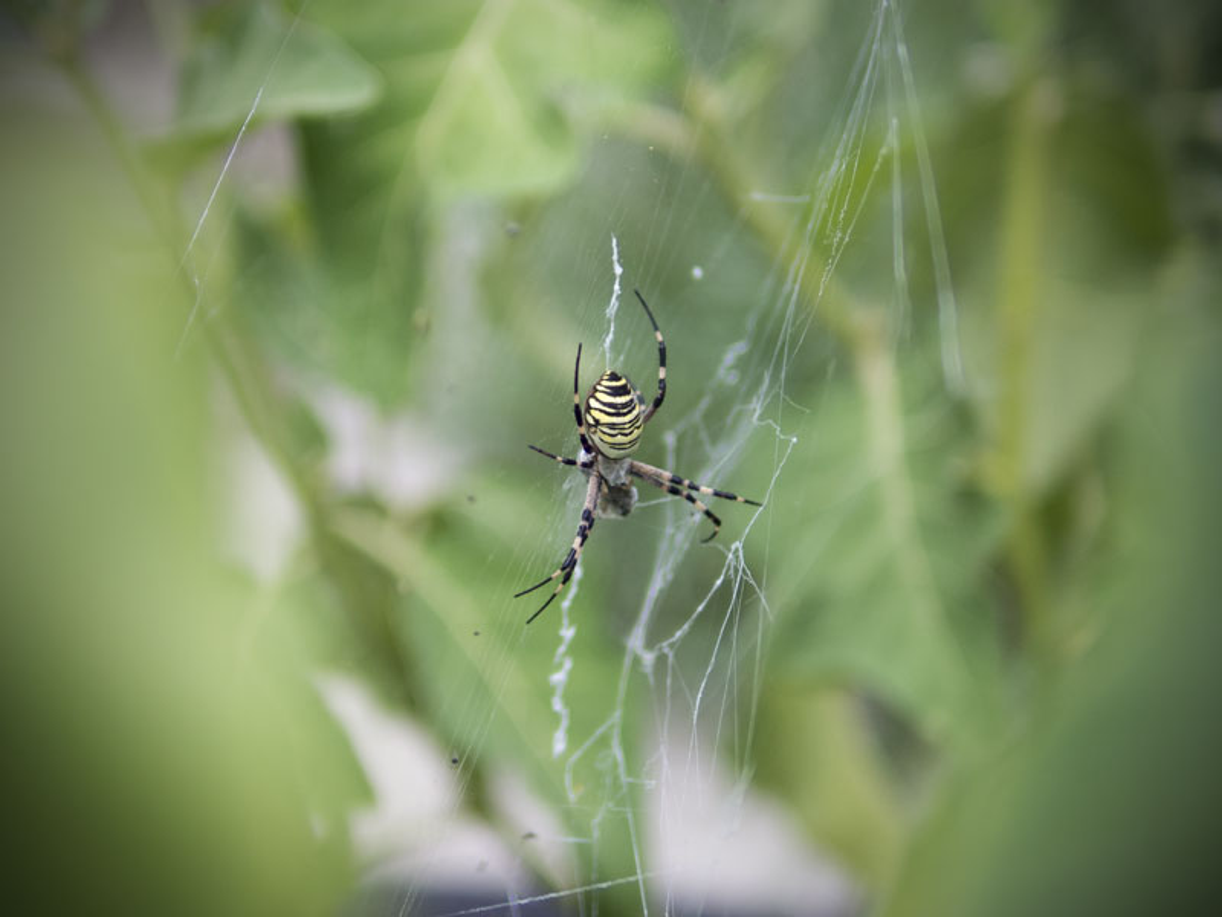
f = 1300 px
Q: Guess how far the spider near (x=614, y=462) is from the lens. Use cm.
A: 16.3 cm
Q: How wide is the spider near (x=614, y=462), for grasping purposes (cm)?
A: 2.8 cm
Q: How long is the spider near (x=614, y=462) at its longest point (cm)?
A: 4.1 cm
